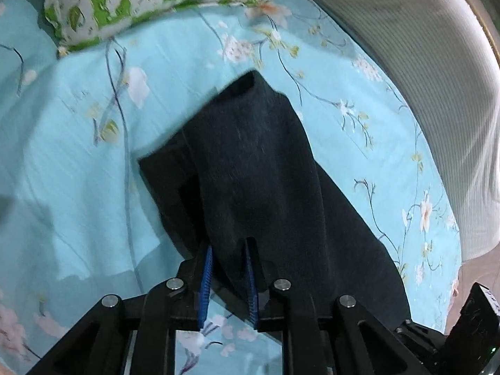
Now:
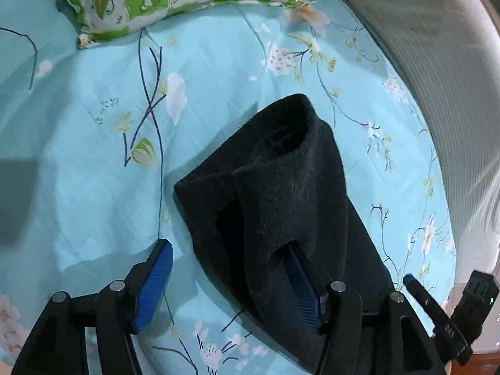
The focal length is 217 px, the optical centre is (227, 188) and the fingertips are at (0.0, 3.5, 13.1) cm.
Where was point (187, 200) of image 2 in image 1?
[150, 171]
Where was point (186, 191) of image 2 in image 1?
[149, 162]
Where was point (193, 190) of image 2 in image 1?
[155, 162]
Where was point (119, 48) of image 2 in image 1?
[91, 53]
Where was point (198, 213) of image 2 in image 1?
[161, 184]
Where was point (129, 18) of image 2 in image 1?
[98, 28]
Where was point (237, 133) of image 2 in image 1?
[196, 114]
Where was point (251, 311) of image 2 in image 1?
[228, 288]
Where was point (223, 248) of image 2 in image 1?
[186, 214]
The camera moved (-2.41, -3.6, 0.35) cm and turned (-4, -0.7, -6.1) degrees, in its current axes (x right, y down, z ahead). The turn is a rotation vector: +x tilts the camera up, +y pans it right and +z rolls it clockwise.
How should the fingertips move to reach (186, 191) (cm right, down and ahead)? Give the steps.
Match in image 1: (149, 162)
Lens distortion: small
Without the rotation = (149, 162) rotated by (4, 0.7, 6.1) degrees = (155, 139)
Parallax in y = 139 - 191 = -52 px
Pixels from centre = 139 - 188 = -49 px
Depth = (focal length * move down - pixels from centre * move ahead) / parallax = (217 * (-3.6) - (-49) * 0.35) / (-52) = (-781.2 - (-17.15)) / (-52) = -764.05 / (-52) = 14.7 cm
Right of the camera = (x - centre x) * depth / focal length = (186 - 227) * 14.7 / 217 = -2.8 cm
Down from the camera = (y - centre y) * depth / focal length = (191 - 188) * 14.7 / 217 = 0.2 cm
Offset = (right, down, depth) - fingertips = (-2.8, 0.2, 14.7) - (0.0, 3.5, 13.1) = (-2.8, -3.3, 1.6) cm
Between the fingers? no
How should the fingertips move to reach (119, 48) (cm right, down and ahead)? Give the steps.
Match in image 1: (91, 53)
Lens distortion: too large to triangulate
Estimated depth ≈ 13.2 cm
Right of the camera ≈ -8.8 cm
Down from the camera ≈ -11.4 cm
Offset = (right, down, depth) - fingertips = (-8.8, -11.4, 13.2) - (0.0, 3.5, 13.1) = (-8.8, -14.9, 0.1) cm
Between the fingers? no
